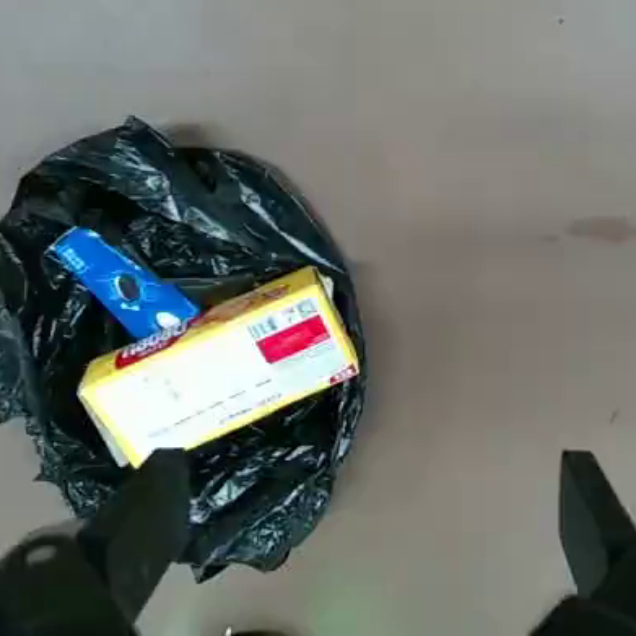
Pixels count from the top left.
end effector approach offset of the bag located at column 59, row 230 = 34 centimetres.
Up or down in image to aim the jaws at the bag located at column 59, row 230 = Up.
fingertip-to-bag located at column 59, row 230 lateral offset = 27 centimetres to the left.
